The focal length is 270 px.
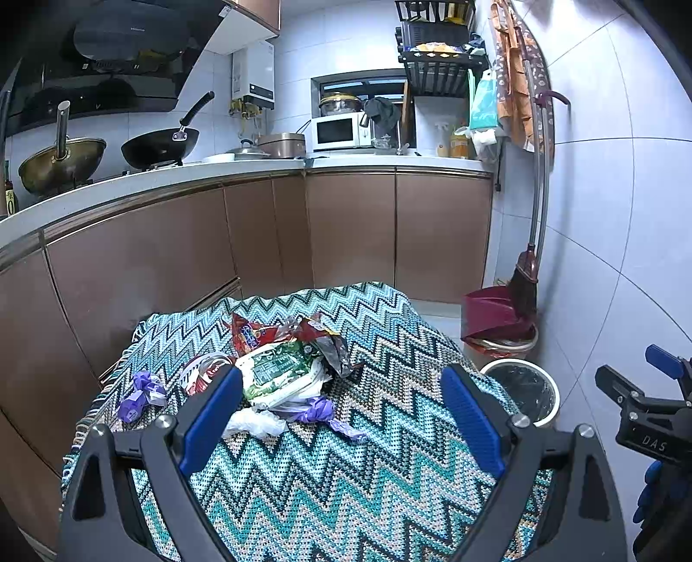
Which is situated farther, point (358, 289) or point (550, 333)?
point (550, 333)

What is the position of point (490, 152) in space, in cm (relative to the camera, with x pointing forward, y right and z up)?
(83.8, 59.0, 55.4)

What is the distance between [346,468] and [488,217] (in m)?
1.196

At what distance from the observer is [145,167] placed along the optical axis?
0.688 metres

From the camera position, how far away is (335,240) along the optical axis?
4.436 ft

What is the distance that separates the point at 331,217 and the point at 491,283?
841mm

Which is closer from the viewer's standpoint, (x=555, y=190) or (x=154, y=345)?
(x=154, y=345)

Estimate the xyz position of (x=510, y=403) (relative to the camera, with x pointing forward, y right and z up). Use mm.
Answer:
(287, 229, -153)

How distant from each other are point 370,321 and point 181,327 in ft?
1.287

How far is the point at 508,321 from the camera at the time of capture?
74.6cm

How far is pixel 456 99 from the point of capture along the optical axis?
4.127 feet

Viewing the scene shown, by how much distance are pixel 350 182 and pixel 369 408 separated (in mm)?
1109

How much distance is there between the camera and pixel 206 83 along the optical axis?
3.393ft

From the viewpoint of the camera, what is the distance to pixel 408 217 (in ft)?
3.906

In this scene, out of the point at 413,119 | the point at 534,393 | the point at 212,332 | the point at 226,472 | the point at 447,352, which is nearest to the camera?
the point at 226,472

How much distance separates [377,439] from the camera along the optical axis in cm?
26.6

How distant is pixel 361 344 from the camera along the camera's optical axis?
1.421 ft

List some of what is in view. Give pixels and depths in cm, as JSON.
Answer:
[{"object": "white crumpled bag", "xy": [255, 424], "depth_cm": 25.7}, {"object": "zigzag-patterned cloth", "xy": [381, 432], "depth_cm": 27.4}, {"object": "red snack wrapper", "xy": [255, 335], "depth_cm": 37.5}]
